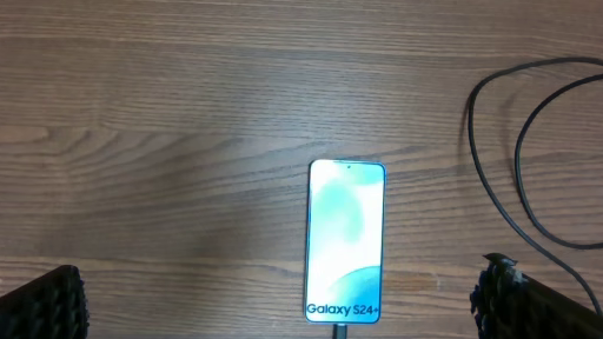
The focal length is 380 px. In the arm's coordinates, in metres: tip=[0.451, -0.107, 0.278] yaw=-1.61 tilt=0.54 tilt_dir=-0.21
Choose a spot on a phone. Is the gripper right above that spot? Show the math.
Phone: pixel (348, 181)
Spot straight below the gripper: (238, 206)
Gap right in the image ≈ 0.107 m
Gap up in the image ≈ 0.026 m
Image right, in the arm's axes = (cos(yaw), sin(yaw)) = (cos(-1.61), sin(-1.61)) = (-0.039, -0.999)
Image up, in the arm's axes = (-sin(yaw), cos(yaw)) = (0.999, -0.039)
Move = gap right × image right + gap up × image up = 0.107 × (-0.039, -0.999) + 0.026 × (0.999, -0.039) = (0.022, -0.108) m
New position = tip + move = (0.451, -0.107) + (0.022, -0.108) = (0.473, -0.215) m
Length of the move = √(0.022² + (-0.108)²) = 0.110 m
Lined up (within 0.02 m)? 0.110 ≥ 0.02, so no
